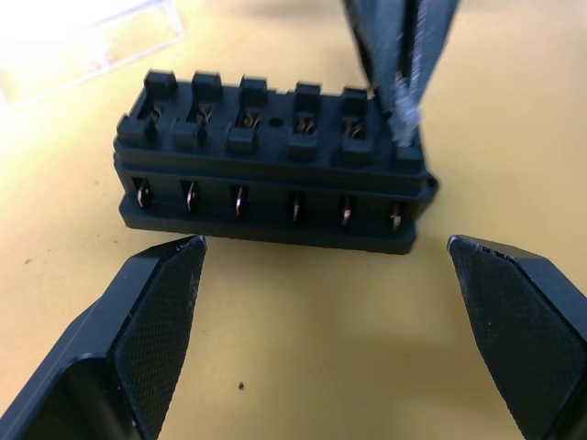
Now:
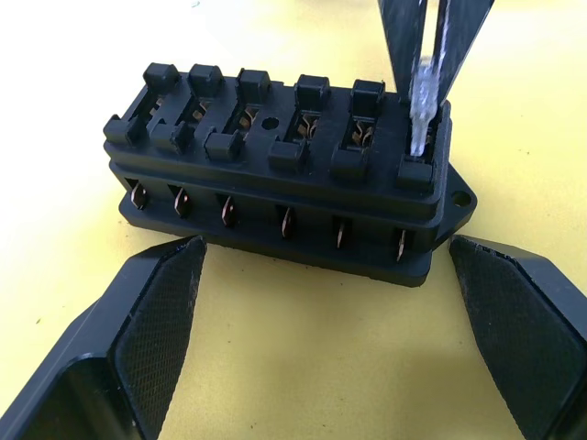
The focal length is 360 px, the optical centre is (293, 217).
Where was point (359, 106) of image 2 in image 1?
moved
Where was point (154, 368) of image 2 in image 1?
on the gripper
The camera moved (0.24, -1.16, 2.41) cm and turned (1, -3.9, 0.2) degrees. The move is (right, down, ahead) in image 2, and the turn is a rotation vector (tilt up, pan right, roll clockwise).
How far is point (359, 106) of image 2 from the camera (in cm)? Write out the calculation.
In image 1: it moved, so can't triangulate
Estimated depth ≈ 9.3 cm
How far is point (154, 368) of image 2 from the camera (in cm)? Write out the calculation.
In image 1: it moves with the camera, so can't triangulate
Estimated depth ≈ 6.8 cm
